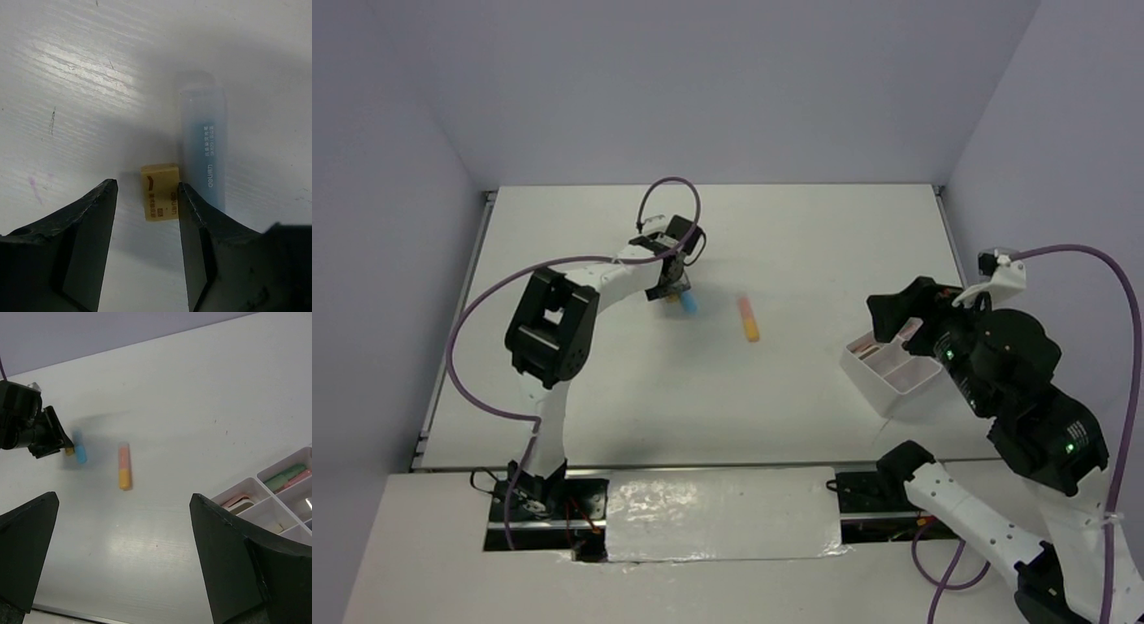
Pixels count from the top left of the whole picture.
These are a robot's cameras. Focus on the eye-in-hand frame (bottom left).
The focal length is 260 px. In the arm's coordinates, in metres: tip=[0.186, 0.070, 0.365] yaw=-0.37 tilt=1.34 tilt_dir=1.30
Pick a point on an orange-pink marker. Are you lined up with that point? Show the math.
Orange-pink marker: at (125, 468)
Going straight down, the gripper lands at: (210, 558)
Gap right in the image ~ -0.157 m
Gap up in the image ~ 0.191 m
Image right, in the arm's axes = (cos(yaw), sin(yaw)) = (cos(-0.37), sin(-0.37)) = (0.932, -0.362)
Image up, in the arm's axes = (-sin(yaw), cos(yaw)) = (0.362, 0.932)
Move = gap right * image right + gap up * image up = -0.157 * (0.932, -0.362) + 0.191 * (0.362, 0.932) = (-0.077, 0.235) m
Target = tip + move = (0.186, 0.070) + (-0.077, 0.235) = (0.109, 0.305) m
Distance to move = sqrt((-0.077)**2 + 0.235**2) = 0.247 m
Lined up (within 0.02 m)? 0.247 >= 0.02, so no
